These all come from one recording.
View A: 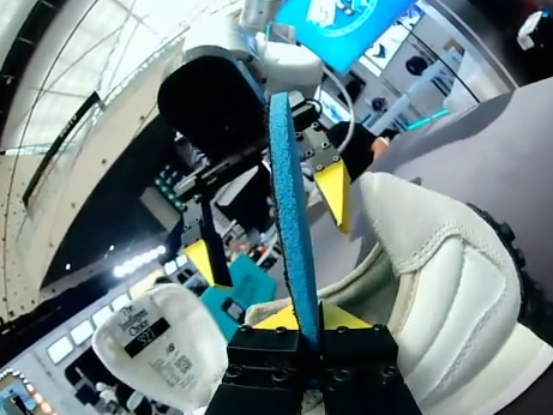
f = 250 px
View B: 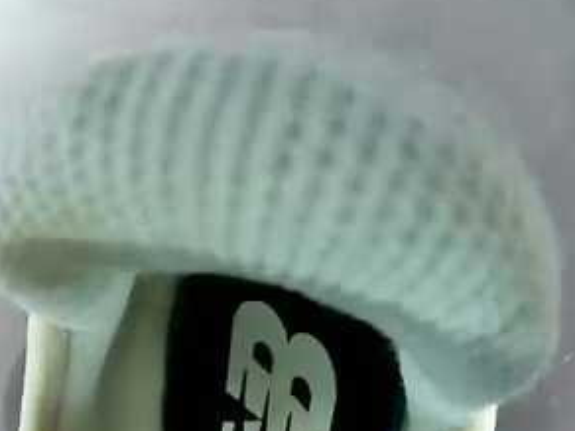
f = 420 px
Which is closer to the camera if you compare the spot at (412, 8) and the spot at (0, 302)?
the spot at (0, 302)

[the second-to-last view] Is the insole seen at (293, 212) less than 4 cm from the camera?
no

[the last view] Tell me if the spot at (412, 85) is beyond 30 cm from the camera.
no

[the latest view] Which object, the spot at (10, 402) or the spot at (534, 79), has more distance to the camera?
the spot at (534, 79)

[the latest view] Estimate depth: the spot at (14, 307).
12.8 cm

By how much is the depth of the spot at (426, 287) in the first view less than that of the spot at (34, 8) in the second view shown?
8.3 cm

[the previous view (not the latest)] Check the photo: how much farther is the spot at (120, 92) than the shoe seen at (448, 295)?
482.8 cm

